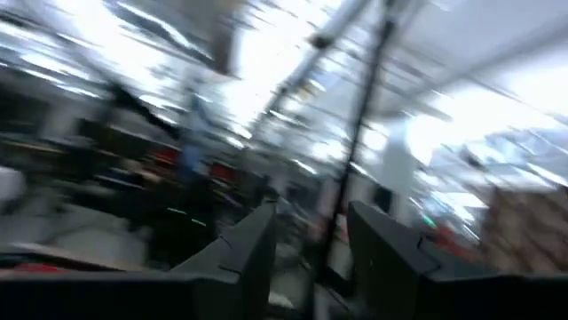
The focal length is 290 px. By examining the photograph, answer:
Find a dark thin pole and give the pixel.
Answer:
(356, 134)

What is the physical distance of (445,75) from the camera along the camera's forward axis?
8.863 feet

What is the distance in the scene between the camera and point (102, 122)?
122.75 inches

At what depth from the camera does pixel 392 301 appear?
0.233 ft

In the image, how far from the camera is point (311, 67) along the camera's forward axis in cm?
312.3

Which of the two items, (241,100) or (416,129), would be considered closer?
(416,129)

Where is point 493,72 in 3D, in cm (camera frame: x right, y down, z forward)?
(181.1, -78.8, 248.6)

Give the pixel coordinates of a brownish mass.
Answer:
(528, 232)

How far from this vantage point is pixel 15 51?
322.3 centimetres

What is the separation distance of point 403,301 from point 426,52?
3.023 metres

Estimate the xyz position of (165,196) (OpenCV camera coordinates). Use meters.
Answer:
(-0.273, 0.075, 0.647)

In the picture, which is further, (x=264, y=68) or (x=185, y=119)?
(x=185, y=119)

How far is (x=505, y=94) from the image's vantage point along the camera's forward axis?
260.9 centimetres

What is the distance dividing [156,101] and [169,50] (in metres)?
0.628

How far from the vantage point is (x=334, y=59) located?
3000mm

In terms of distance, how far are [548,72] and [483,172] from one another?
4.183 ft

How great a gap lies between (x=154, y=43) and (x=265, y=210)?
3.787m

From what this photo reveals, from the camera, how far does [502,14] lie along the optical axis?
2.105m
